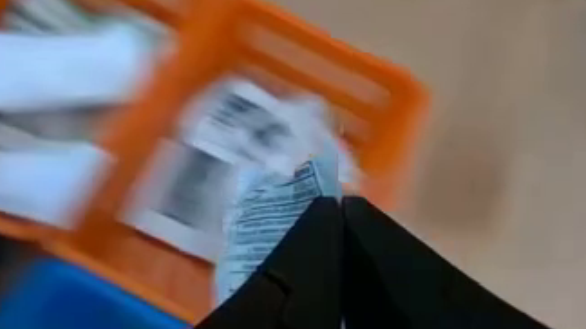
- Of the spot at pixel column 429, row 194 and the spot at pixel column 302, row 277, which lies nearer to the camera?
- the spot at pixel column 302, row 277
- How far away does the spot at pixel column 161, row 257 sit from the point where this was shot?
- 0.27 metres
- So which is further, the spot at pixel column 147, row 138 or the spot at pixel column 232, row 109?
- the spot at pixel column 232, row 109
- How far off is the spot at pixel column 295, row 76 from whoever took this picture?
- 0.30 metres
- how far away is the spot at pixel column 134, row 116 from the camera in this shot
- 0.24 metres
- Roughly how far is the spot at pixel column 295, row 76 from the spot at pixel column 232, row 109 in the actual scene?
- 0.04 metres
